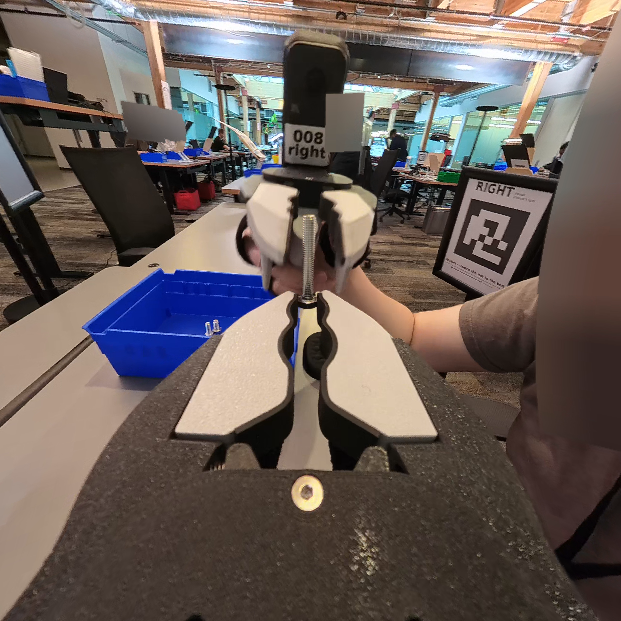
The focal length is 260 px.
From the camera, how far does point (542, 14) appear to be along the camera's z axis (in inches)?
157.67

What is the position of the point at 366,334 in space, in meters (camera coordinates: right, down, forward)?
(0.021, 0.009, 0.097)

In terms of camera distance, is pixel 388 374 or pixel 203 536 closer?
pixel 203 536

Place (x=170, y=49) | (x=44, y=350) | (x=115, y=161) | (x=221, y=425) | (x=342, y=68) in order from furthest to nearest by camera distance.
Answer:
(x=170, y=49), (x=115, y=161), (x=44, y=350), (x=342, y=68), (x=221, y=425)

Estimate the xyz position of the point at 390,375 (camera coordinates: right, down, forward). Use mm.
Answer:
(25, 20, 80)

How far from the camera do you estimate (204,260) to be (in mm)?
918

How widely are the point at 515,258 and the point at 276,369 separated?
0.744 metres

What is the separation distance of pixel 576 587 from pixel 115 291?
2.899 feet

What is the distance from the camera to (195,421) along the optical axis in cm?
6.6

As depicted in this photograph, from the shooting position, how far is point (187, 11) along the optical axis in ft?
13.389

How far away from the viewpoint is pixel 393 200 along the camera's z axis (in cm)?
462.0

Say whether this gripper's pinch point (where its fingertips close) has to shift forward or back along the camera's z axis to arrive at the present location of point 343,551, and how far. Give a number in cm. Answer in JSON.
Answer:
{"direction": "back", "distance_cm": 10.2}

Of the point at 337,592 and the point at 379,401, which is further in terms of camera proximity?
the point at 379,401

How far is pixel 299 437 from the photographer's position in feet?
1.158

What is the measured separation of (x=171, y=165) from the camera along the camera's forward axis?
3561 millimetres

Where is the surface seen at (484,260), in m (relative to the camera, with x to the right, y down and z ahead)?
(0.457, -0.130, 0.684)

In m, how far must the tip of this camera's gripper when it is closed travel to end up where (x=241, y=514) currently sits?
0.108

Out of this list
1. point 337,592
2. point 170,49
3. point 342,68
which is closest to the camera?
point 337,592

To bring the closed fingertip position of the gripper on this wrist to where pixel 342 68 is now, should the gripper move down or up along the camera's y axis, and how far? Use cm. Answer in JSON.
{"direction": "up", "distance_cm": 15.6}

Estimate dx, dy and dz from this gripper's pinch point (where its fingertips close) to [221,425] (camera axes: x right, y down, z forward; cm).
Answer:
(-2.2, 3.7, -7.9)

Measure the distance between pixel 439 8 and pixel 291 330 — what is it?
19.780 ft

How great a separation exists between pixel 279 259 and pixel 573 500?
0.366 m

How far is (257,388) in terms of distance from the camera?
0.245 feet

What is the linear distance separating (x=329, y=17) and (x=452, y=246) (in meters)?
5.679

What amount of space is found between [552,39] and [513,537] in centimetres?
703.5

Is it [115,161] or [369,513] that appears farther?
[115,161]

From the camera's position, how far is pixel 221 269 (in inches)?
34.04
